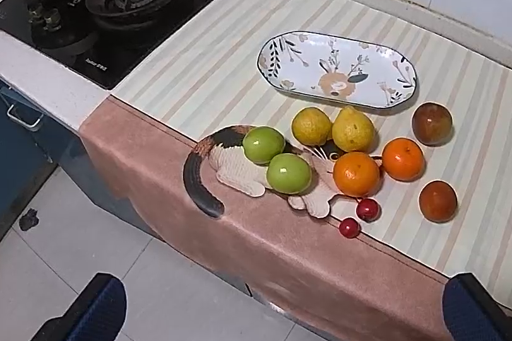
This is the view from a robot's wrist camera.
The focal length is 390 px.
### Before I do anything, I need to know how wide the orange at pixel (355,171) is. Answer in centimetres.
around 6.3 cm

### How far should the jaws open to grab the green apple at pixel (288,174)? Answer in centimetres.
around 5.9 cm

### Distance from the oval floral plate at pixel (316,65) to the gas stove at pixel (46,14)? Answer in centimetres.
around 66.0 cm

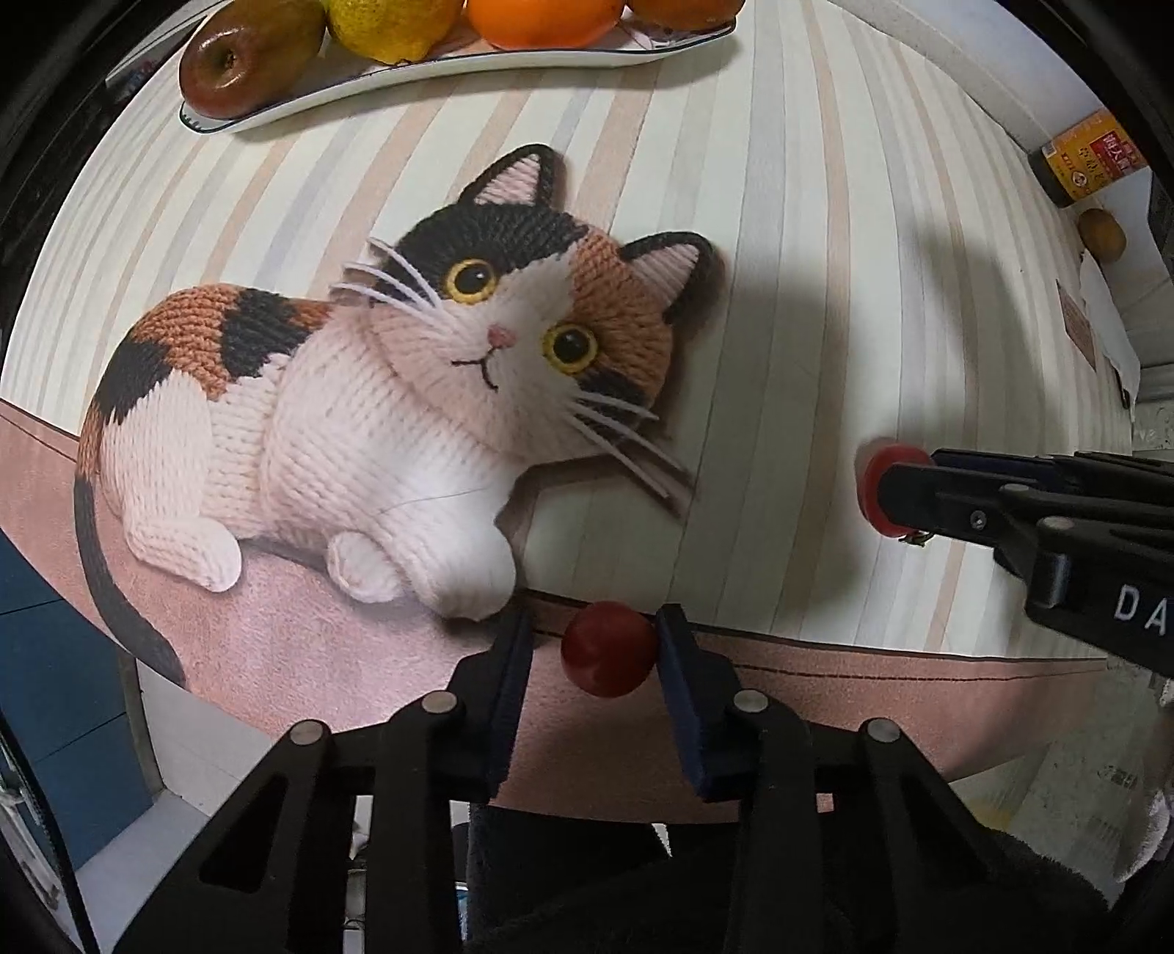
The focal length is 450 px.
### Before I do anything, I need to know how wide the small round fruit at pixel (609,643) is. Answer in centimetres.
around 2.5 cm

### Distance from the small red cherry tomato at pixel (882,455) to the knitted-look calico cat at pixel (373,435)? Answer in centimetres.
around 15.9 cm

